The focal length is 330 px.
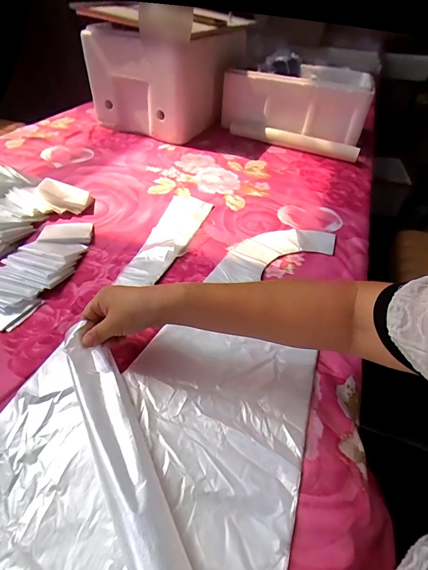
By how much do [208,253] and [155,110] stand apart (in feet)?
1.605

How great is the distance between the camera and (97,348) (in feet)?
1.244

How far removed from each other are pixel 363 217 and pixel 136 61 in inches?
24.41

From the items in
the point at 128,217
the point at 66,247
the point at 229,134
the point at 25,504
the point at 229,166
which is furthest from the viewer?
the point at 229,134

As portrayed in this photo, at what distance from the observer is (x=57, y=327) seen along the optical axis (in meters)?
0.430

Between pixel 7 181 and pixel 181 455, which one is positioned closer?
pixel 181 455

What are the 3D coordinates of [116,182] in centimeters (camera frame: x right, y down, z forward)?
(-20.7, -21.8, 70.8)

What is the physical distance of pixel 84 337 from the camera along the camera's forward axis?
1.233 feet

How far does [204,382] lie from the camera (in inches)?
15.17

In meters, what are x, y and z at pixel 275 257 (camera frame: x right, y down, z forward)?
(0.104, -0.046, 0.558)

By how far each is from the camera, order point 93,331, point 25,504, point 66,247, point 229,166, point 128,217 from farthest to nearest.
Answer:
point 229,166
point 128,217
point 66,247
point 93,331
point 25,504

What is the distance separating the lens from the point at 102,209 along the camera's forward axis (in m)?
0.638

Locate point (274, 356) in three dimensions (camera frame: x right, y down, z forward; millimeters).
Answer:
(75, 90, 413)

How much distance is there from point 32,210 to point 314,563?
63.1cm

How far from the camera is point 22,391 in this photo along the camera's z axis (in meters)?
0.357

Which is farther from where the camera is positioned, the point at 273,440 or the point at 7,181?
the point at 7,181

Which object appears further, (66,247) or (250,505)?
(66,247)

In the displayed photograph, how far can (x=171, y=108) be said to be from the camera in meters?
0.814

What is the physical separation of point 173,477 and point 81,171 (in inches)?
25.51

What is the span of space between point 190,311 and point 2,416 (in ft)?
0.719

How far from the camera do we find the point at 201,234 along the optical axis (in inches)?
23.39

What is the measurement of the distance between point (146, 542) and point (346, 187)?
74.6 cm

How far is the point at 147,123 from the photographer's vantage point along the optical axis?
86.5 centimetres
